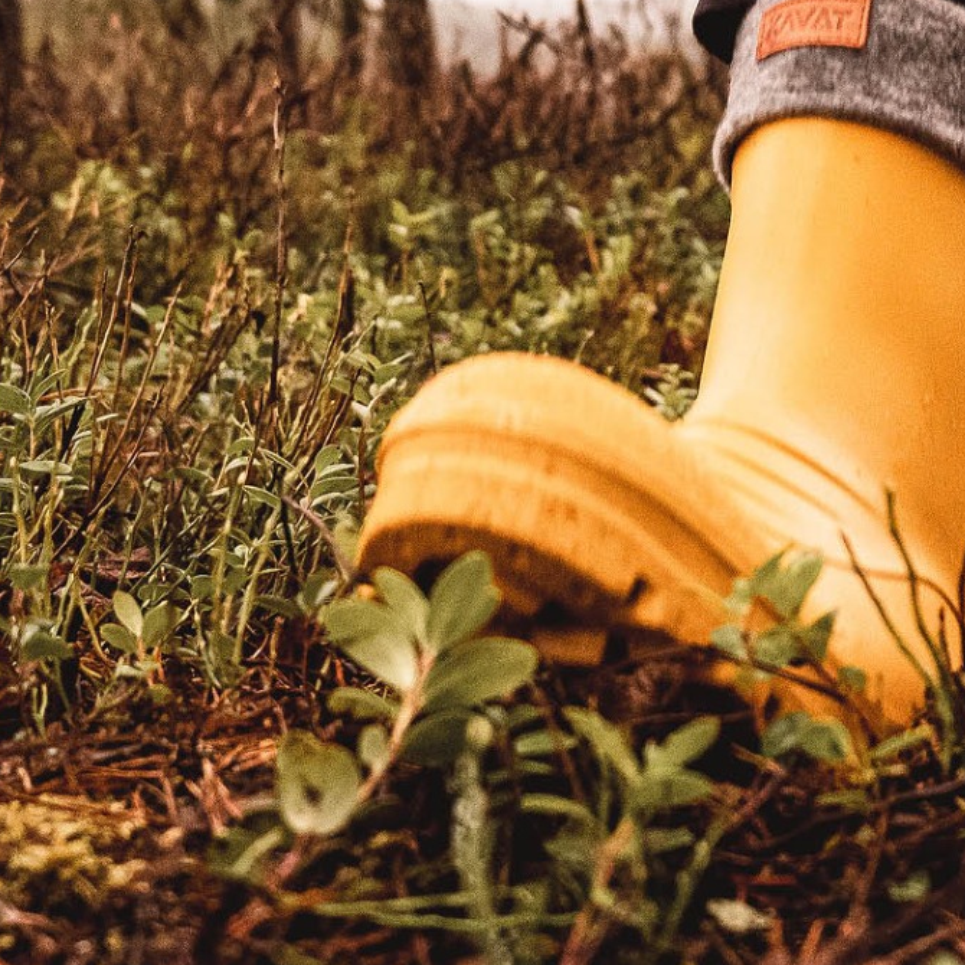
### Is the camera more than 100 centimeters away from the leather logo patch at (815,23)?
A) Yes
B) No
B

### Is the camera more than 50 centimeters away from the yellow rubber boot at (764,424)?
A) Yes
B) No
A

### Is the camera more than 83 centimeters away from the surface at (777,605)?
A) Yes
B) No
B

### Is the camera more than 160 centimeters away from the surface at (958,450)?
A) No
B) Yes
A

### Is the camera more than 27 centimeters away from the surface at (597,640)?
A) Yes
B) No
A

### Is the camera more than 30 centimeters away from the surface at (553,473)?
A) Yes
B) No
A

